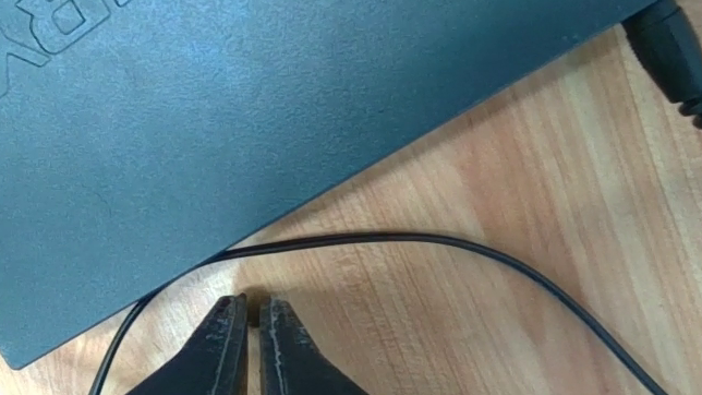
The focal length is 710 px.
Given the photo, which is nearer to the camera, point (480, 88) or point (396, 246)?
point (480, 88)

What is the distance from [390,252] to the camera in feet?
0.479

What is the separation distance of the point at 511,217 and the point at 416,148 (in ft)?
0.075

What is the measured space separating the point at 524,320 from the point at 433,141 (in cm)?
4.1

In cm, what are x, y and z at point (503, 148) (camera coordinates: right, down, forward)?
(2.8, -0.9, 14.0)

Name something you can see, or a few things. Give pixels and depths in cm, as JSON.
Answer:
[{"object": "switch port", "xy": [633, 15], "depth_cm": 11.7}, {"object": "flat black Mercury switch", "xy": [271, 23], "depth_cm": 11.2}]

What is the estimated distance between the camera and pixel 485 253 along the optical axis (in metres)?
0.144

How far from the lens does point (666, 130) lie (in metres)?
0.138

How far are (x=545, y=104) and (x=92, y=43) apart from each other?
0.272 feet

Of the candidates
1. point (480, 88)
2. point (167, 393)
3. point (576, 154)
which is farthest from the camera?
point (576, 154)

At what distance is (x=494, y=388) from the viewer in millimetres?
151

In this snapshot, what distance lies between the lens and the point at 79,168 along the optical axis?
11.9 cm

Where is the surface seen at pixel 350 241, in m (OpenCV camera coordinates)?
(-0.001, 0.009, 0.146)

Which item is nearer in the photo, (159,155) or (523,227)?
(159,155)

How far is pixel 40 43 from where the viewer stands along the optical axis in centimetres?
11.5

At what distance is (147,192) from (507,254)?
0.071m

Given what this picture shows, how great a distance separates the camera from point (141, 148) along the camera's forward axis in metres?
0.118

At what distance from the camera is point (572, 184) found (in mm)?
141
